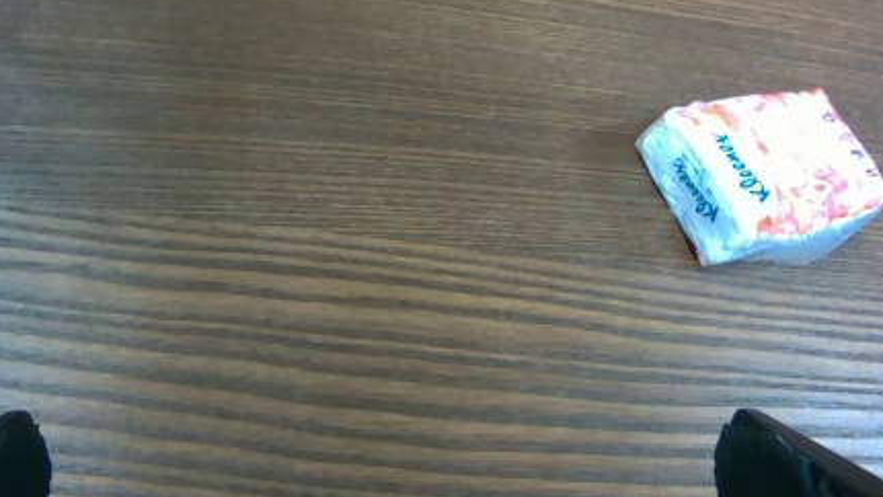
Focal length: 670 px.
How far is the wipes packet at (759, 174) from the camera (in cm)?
24.9
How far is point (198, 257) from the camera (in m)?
0.205
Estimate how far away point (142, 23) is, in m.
0.235
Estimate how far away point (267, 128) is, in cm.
22.9
